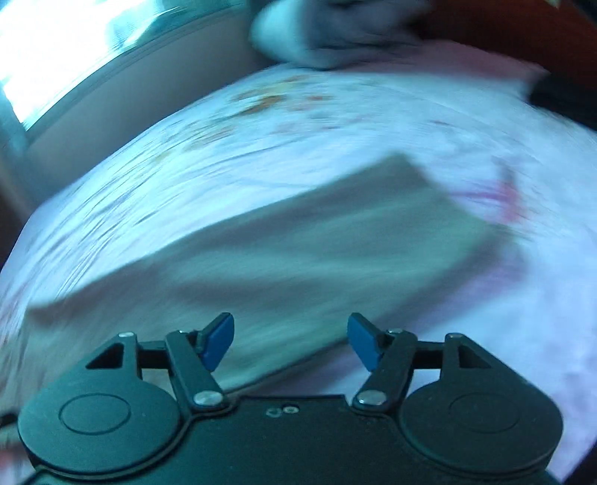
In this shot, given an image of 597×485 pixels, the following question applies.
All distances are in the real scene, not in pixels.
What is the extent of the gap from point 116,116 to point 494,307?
1842 millimetres

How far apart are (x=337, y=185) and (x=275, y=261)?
100 mm

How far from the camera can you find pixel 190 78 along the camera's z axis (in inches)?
52.00

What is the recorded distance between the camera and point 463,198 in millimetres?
219

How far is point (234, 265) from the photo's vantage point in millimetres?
239

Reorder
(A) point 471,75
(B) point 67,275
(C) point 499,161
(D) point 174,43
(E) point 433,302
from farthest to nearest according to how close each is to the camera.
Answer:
(D) point 174,43 → (A) point 471,75 → (B) point 67,275 → (C) point 499,161 → (E) point 433,302

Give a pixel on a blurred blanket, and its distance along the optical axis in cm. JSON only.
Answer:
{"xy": [328, 33], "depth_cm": 59.7}

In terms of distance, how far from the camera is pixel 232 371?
0.571 ft

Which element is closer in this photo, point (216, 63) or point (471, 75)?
point (471, 75)

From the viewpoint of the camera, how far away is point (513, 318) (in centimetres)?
13.4

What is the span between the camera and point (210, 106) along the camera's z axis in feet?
2.696

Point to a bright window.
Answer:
[67, 49]

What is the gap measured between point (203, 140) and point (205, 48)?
1236 millimetres

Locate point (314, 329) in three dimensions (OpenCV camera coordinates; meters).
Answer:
(0.014, 0.050, 0.178)

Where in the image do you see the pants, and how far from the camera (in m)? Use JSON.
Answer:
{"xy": [298, 243], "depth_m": 0.233}

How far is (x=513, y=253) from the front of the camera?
0.166m

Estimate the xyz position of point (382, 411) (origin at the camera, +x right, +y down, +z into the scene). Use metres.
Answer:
(0.020, 0.035, 0.052)

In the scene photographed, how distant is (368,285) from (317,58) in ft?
2.455

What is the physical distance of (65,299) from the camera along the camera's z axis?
27.1 cm

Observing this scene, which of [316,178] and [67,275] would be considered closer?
[316,178]
